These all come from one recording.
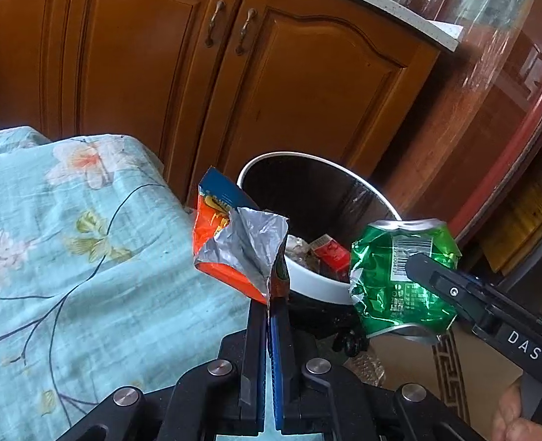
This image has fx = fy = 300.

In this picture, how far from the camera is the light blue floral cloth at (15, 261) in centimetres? Approximately 17.5 cm.
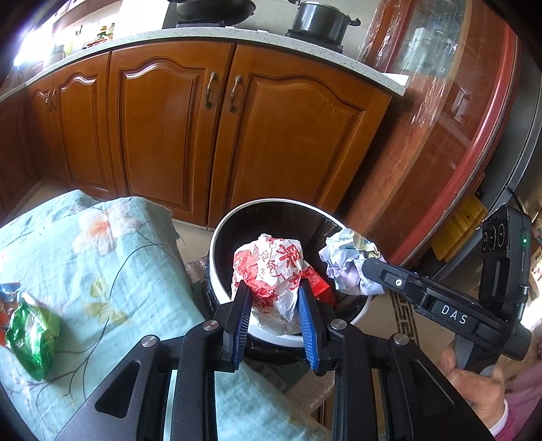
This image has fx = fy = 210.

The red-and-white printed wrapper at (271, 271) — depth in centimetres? Close to 12.0 cm.
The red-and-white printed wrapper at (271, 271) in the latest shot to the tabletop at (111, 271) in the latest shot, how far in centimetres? The distance is about 18.8 cm.
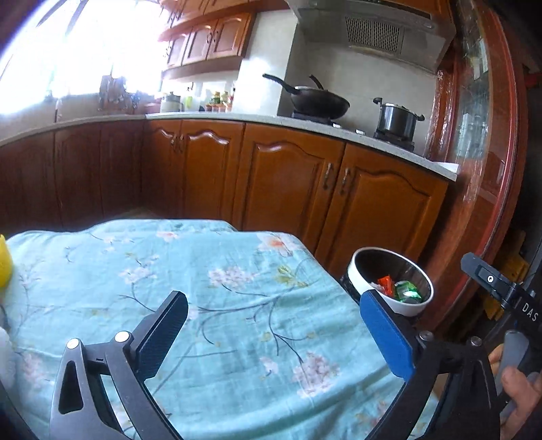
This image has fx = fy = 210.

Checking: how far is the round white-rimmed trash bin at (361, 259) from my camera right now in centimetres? The camera is 46.8 cm from the round white-rimmed trash bin at (361, 259).
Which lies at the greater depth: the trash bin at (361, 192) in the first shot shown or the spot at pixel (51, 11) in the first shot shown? The spot at pixel (51, 11) in the first shot shown is further.
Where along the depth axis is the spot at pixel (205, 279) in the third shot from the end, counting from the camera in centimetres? Maybe 22.9 cm.
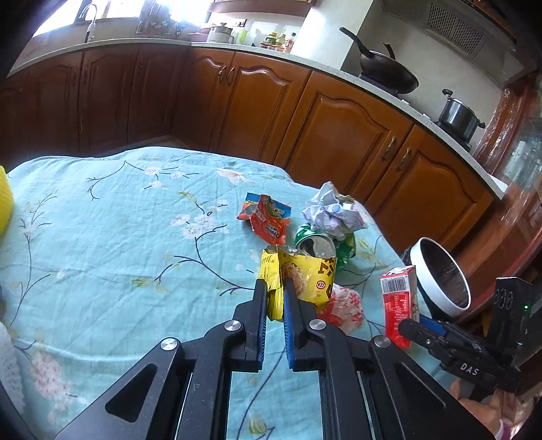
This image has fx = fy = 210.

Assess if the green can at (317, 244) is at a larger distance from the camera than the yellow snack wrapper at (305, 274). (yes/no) yes
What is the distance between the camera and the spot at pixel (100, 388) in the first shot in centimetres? Somewhere near 14.4 cm.
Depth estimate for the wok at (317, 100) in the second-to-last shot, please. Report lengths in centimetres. The wok at (317, 100) in the second-to-last shot sits about 87.5 cm away.
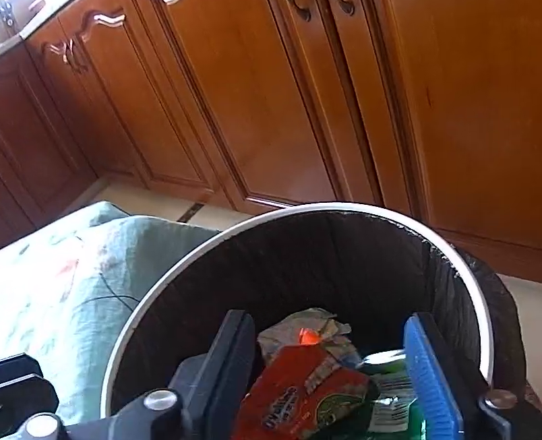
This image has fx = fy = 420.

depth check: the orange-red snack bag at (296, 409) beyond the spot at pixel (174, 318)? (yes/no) no
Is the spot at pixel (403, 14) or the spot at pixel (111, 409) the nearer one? Should be the spot at pixel (111, 409).
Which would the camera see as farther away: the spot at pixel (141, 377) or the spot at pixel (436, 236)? The spot at pixel (141, 377) is farther.
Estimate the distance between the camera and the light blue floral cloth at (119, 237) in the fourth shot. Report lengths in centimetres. 19.3 cm.
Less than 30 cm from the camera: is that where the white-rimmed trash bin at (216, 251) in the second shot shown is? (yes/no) yes
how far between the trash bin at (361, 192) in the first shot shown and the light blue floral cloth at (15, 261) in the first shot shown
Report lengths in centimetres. Looks like 39.2 cm.
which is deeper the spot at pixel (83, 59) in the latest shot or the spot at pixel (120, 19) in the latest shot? The spot at pixel (83, 59) in the latest shot is the more distant one.
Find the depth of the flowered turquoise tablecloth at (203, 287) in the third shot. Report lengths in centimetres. The camera is 30.6 cm from the flowered turquoise tablecloth at (203, 287) in the third shot.
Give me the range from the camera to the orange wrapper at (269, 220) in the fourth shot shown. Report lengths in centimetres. The orange wrapper at (269, 220) in the fourth shot shown sits about 27.1 cm away.
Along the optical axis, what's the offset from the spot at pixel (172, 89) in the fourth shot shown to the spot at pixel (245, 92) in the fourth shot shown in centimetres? I'd say -18.2 cm.
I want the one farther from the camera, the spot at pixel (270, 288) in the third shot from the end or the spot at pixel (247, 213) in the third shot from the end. My answer is the spot at pixel (247, 213) in the third shot from the end.
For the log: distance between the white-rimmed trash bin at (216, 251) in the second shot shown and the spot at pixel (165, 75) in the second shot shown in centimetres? Roughly 59.7 cm.
